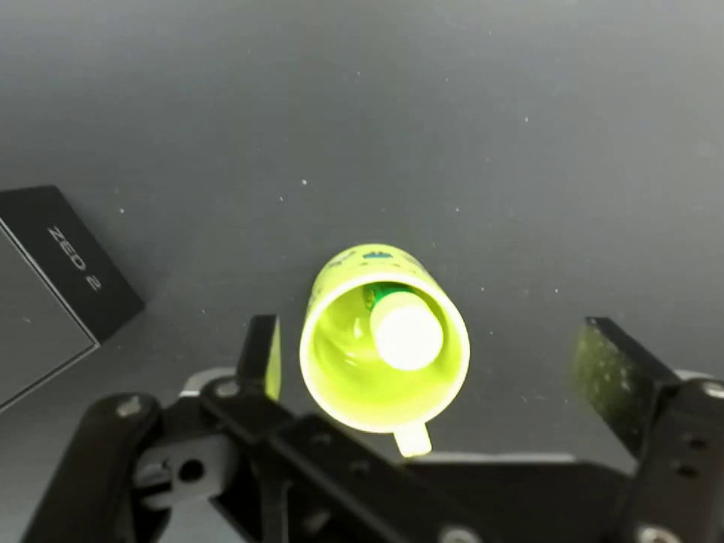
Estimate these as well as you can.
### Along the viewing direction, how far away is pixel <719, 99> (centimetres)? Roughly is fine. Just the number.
36

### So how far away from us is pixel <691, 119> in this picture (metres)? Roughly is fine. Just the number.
0.36

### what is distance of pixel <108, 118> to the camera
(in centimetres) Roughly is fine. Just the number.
34

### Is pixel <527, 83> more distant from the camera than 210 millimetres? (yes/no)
yes

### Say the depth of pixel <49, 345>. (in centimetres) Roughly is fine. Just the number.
29

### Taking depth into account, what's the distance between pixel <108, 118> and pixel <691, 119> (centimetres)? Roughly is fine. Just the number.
37

